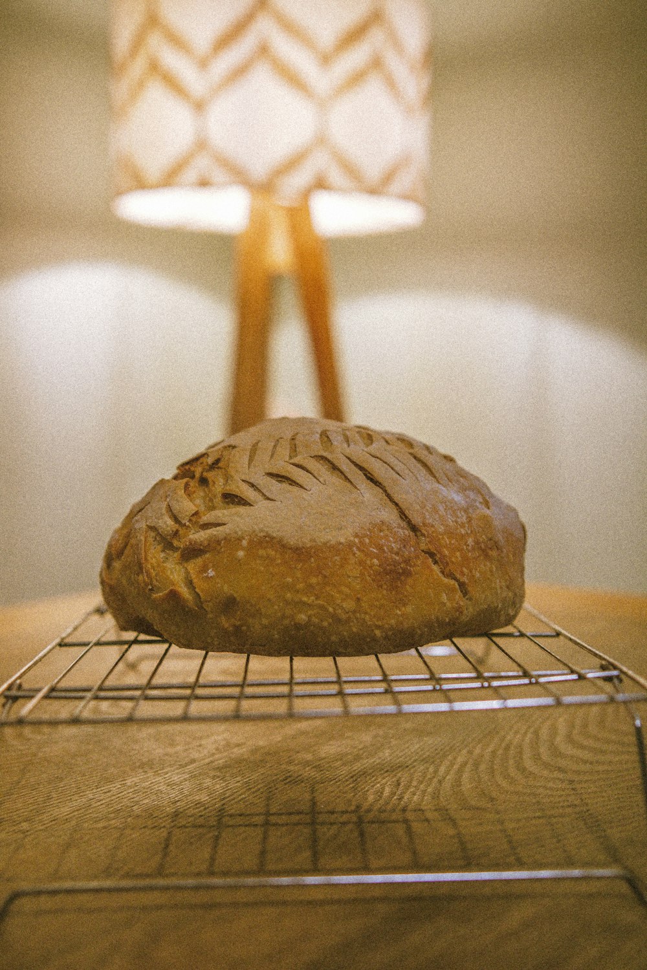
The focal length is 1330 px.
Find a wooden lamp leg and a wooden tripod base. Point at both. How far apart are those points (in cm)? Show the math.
Wooden lamp leg: pixel (252, 319), depth ≈ 119.1 cm
Wooden tripod base: pixel (255, 275), depth ≈ 118.4 cm
Offset across the image ≈ 3.9 cm
Depth offset = 119.1 - 118.4 = 0.7 cm
Distance = √(offset across the image² + depth offset²) = √(3.9² + 0.7²) = 4.0 cm
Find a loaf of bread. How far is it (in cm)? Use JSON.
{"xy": [316, 546], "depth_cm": 78.3}
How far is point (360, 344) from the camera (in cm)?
154.4
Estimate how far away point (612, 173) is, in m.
1.428
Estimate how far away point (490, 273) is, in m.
1.482
